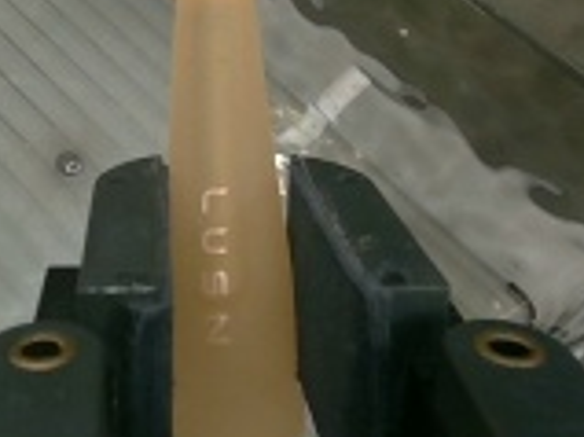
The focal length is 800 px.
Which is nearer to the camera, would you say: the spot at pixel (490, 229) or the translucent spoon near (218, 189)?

The translucent spoon near (218, 189)

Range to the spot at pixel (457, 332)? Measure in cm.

7.3 cm

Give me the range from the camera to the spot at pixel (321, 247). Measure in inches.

3.1 in

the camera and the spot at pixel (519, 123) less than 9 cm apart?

No

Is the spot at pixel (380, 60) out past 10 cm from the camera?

Yes

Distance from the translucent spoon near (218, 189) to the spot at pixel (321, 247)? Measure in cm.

1.4 cm

